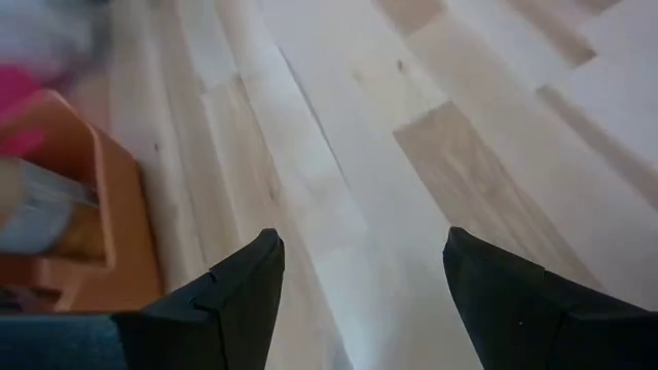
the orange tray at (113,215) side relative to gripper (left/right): left
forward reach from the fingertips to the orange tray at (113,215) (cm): 12
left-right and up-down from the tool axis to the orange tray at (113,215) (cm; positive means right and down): [-17, 4]
